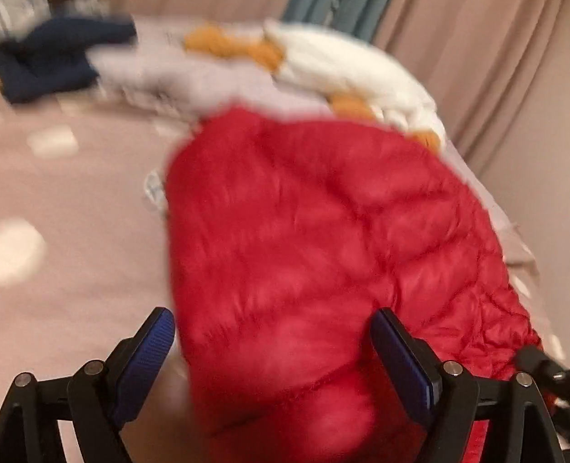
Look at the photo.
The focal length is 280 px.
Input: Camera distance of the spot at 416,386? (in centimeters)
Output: From the lens, the spot at 416,386 is about 6.8 cm away.
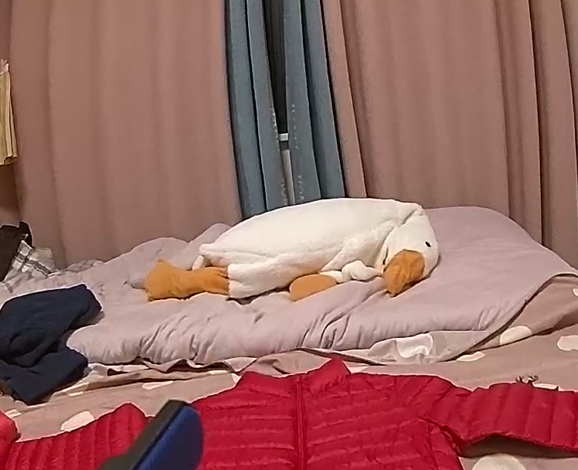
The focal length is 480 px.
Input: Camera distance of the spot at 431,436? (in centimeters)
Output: From the lens, the spot at 431,436 is about 51.7 cm away.
